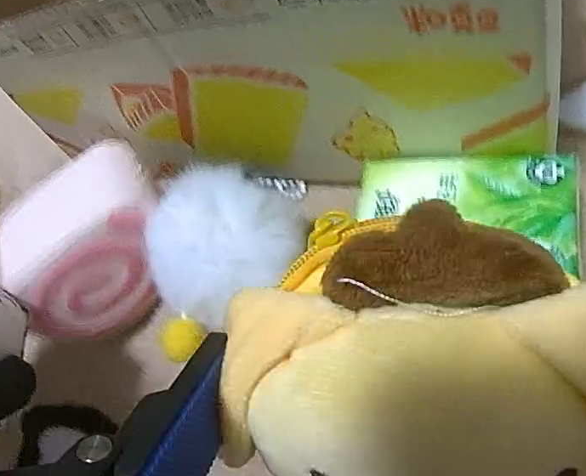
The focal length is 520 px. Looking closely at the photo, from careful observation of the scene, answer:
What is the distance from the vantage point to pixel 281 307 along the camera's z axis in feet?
0.353

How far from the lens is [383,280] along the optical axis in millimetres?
97

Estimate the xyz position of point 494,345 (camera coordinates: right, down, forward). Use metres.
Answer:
(0.034, 0.019, 0.086)

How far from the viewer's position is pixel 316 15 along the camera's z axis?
131 millimetres

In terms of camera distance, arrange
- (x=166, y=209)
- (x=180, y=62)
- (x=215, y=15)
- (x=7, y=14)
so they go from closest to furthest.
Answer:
(x=215, y=15) → (x=180, y=62) → (x=166, y=209) → (x=7, y=14)

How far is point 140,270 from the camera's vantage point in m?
0.203

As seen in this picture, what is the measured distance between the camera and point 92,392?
0.220 m

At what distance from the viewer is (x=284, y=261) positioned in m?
0.178

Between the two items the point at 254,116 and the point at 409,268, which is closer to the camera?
the point at 409,268

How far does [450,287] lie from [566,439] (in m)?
0.036

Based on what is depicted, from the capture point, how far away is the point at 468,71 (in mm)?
134

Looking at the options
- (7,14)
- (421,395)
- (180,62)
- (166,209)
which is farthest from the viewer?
(7,14)

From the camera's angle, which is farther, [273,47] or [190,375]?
[273,47]

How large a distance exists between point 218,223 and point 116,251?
4.6cm

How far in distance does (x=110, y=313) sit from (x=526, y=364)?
0.557ft

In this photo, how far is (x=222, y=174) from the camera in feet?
0.603

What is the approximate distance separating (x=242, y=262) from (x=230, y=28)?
0.244 feet

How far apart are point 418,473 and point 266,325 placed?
1.63 inches

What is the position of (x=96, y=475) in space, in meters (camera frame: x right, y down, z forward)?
(-0.034, 0.038, 0.075)

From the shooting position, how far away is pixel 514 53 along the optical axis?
12.2cm

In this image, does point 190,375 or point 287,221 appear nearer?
point 190,375

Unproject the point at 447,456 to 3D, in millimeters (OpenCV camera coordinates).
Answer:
(26, 40, 86)
